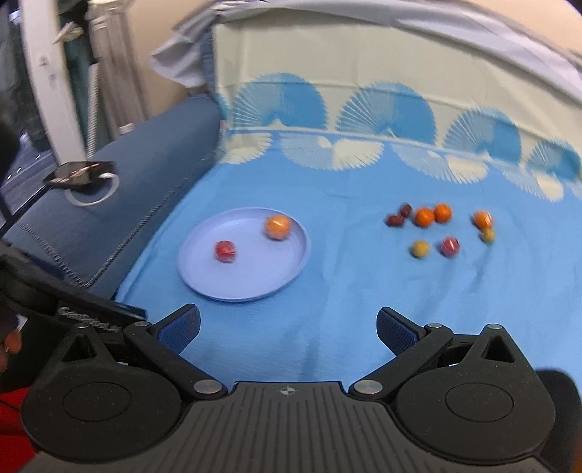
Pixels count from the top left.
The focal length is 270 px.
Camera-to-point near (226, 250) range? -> Its depth is about 15.7 in.
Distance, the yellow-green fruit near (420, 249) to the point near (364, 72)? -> About 19.5 in.
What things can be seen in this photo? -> A plate holding two small round items, more small round items on a blue patterned sheet, a blue padded side, and black gripper parts.
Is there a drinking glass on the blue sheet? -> No, there isn't.
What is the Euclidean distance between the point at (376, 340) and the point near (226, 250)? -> Best guess: 9.7 in.
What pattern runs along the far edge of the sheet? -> Blue and cream fan-like or scalloped shapes
